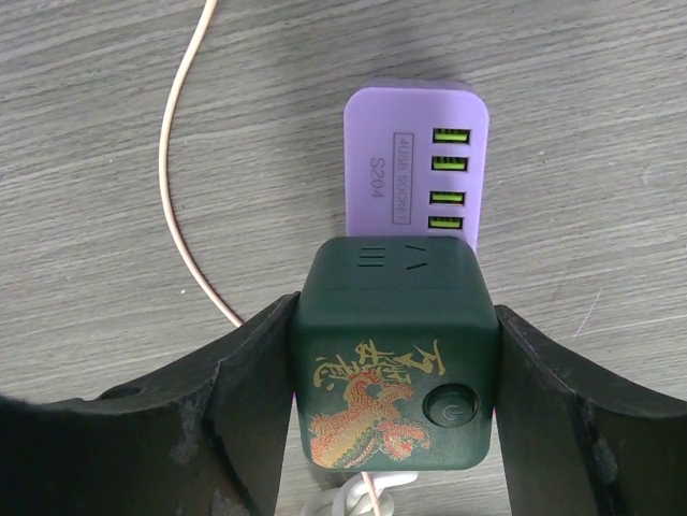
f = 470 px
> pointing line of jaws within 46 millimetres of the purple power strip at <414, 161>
Yes.
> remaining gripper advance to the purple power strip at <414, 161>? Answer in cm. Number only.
4.2
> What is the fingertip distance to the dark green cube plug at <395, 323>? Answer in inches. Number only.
1.2
